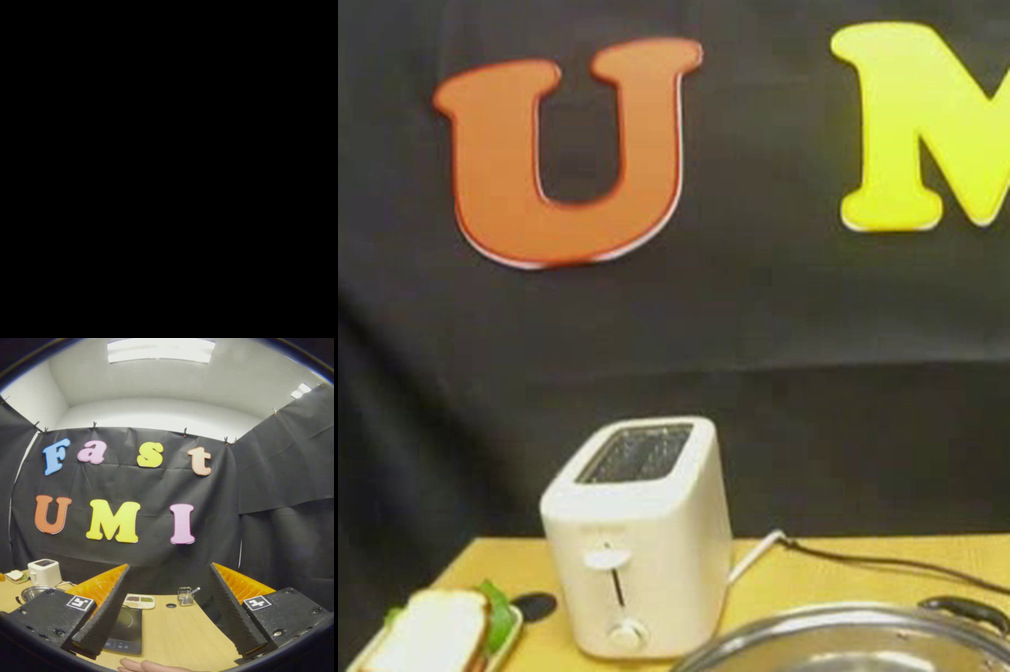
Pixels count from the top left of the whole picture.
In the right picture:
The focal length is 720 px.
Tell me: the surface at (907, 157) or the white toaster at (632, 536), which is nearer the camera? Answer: white toaster at (632, 536)
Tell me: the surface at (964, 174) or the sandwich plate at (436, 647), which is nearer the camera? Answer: sandwich plate at (436, 647)
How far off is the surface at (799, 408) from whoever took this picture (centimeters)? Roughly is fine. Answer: 79
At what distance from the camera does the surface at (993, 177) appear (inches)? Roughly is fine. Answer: 28
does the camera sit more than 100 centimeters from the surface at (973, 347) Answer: no
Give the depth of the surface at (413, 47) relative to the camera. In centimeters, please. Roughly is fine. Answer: 78
